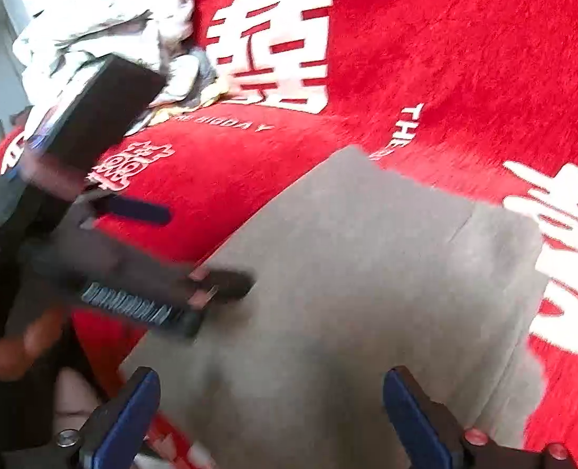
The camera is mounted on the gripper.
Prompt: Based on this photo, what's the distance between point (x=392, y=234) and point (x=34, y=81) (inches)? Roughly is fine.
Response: 34in.

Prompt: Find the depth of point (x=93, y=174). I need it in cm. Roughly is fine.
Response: 52cm.

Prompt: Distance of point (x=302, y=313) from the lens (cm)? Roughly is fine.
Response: 17cm.

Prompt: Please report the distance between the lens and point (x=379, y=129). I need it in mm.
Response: 500mm.

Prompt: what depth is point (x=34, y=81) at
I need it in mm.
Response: 564mm.

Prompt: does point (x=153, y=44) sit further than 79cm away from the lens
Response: No.

